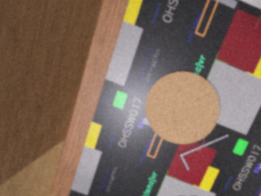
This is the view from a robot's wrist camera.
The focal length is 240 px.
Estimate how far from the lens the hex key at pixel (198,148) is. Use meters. About 0.327 meters from the camera.
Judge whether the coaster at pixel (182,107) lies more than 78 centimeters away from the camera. nope
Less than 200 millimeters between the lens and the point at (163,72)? nope
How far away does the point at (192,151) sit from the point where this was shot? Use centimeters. Roughly 33.3 centimeters from the viewpoint.
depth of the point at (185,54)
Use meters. Depth: 0.311 meters.
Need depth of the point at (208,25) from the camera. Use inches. 11.7 inches or so.
